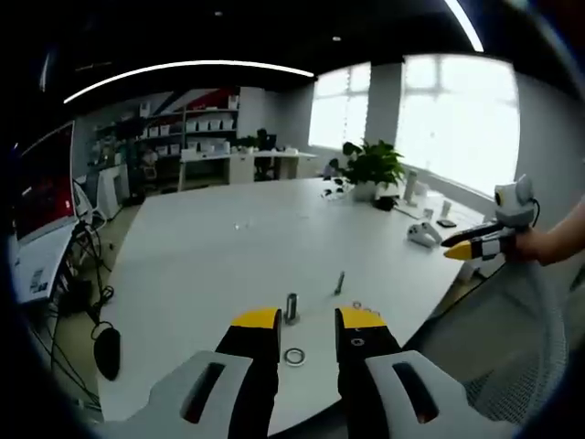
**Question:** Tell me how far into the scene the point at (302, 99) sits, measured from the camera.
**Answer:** 4487 mm

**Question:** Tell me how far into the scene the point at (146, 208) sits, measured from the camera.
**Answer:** 727 mm

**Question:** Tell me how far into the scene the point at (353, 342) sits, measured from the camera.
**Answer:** 69 mm

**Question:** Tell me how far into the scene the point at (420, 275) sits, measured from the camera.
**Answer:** 478 mm

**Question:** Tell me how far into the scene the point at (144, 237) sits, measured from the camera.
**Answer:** 514 mm

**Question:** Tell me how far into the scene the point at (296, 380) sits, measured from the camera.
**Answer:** 225 mm

